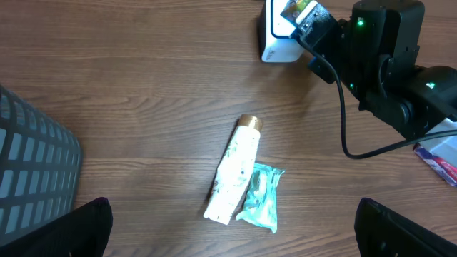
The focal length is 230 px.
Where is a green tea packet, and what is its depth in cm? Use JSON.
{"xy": [258, 213], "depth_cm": 42.5}
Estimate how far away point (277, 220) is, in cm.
46.3
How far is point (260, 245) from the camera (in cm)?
44.9
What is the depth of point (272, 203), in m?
0.43
